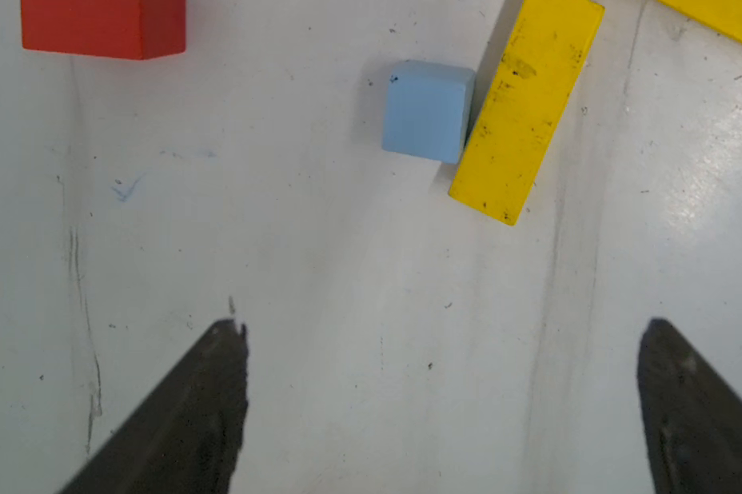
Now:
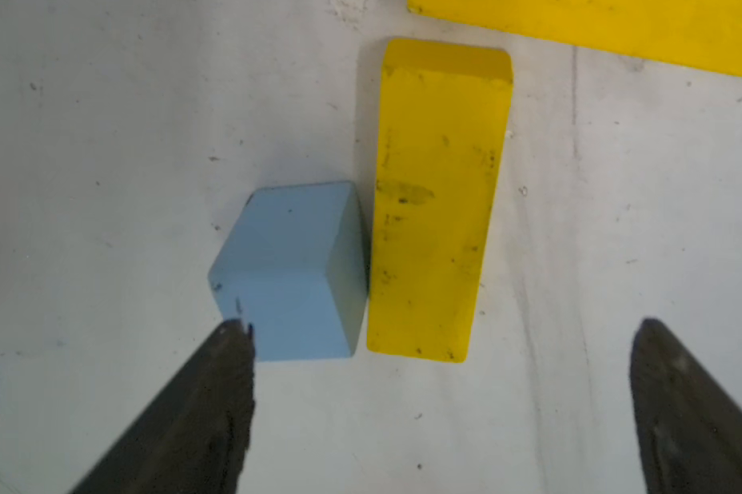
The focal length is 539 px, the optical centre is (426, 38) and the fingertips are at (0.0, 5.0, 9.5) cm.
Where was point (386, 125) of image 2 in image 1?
[522, 16]
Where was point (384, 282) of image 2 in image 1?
[481, 135]
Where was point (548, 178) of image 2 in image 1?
[602, 105]
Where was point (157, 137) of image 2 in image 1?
[364, 5]
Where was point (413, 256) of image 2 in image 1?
[507, 119]
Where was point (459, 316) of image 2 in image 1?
[522, 179]
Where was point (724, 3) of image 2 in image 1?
out of view
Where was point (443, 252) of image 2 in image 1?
[528, 120]
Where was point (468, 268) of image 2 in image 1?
[541, 139]
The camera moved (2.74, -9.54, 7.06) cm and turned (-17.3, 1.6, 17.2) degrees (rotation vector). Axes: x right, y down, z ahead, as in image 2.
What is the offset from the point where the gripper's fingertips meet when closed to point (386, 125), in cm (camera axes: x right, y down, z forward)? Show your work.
Match in image 1: (522, 16)
Lens distortion: small
With the camera's turn undone = (522, 16) rotated by (17.3, -1.6, -17.2) degrees = (476, -179)
Shift in y = -179 - 125 = -304 px
Pixels from centre = -179 - 38 = -217 px
Depth = (focal length * move down - pixels from centre * move ahead) / shift = (539 * (-9.54) - (-217) * 7.06) / (-304) = (-5142.06 - (-1532.02)) / (-304) = -3610.04 / (-304) = 11.9 cm
Right of the camera = (x - centre x) * depth / focal length = (386 - 426) * 11.9 / 539 = -0.9 cm
Down from the camera = (y - centre y) * depth / focal length = (125 - 38) * 11.9 / 539 = 1.9 cm
From the fingertips = (right, down, depth) - fingertips = (-0.9, 1.9, 11.9) - (0.0, 5.0, 9.5) = (-0.9, -3.1, 2.4) cm
Would the fingertips close on that exact spot? no
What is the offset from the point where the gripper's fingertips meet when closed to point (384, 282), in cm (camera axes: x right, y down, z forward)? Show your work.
Match in image 1: (481, 135)
Lens distortion: small
With the camera's turn undone = (481, 135) rotated by (17.3, -1.6, -17.2) degrees = (467, -45)
Shift in y = -45 - 282 = -327 px
Pixels from centre = -45 - 38 = -83 px
Depth = (focal length * move down - pixels from centre * move ahead) / shift = (539 * (-9.54) - (-83) * 7.06) / (-327) = (-5142.06 - (-585.98)) / (-327) = -4556.08 / (-327) = 13.9 cm
Right of the camera ≈ -1.1 cm
Down from the camera ≈ 5.9 cm
From the fingertips = (right, down, depth) - fingertips = (-1.1, 5.9, 13.9) - (0.0, 5.0, 9.5) = (-1.1, 0.9, 4.4) cm
Would the fingertips close on that exact spot? no
